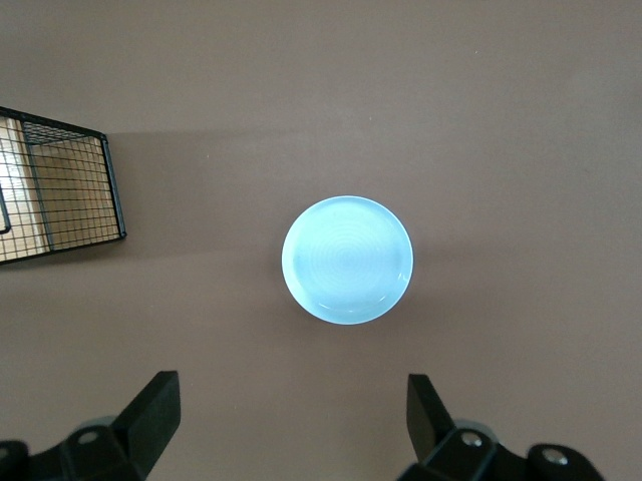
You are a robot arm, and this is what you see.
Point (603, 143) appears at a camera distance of 20.6 in.
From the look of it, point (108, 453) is 3.9 in from the camera.
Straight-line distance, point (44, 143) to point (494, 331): 27.8 in.
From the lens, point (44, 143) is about 21.7 in away.
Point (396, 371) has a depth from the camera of 23.0 in.
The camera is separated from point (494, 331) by 22.3 in.
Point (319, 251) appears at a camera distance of 22.3 in.
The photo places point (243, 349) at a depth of 23.4 in.
